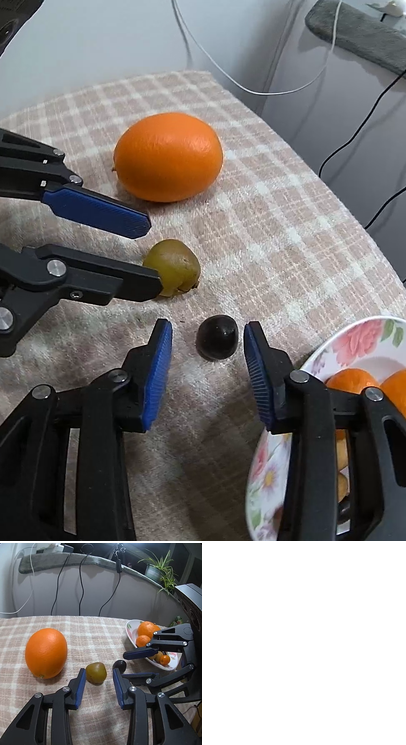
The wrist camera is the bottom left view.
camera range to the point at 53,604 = 37.3 cm
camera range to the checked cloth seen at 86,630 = 22.9 cm
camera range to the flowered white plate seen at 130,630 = 24.1 cm
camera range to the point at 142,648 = 14.7 cm
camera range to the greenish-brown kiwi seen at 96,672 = 13.2 cm
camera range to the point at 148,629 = 21.2 cm
